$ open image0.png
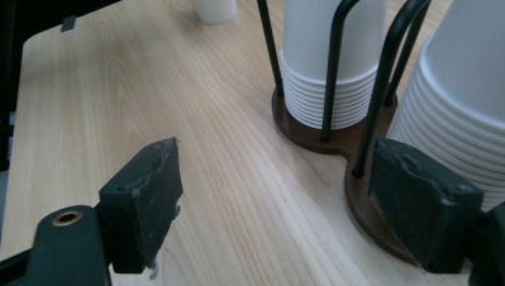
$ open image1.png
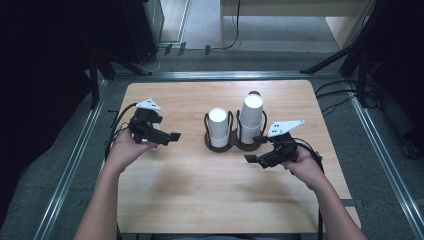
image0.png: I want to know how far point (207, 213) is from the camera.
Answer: Depth: 8.3 inches.
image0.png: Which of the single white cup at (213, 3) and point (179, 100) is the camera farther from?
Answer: The single white cup at (213, 3), by depth.
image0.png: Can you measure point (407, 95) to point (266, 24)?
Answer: Roughly 4.3 inches.
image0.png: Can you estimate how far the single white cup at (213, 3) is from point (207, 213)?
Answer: It comes to 10.9 inches.
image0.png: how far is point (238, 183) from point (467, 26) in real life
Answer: Just about 6.7 inches.
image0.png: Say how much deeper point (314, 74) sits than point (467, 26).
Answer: 3.6 inches.
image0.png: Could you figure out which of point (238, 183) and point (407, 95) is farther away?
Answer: It would be point (238, 183).
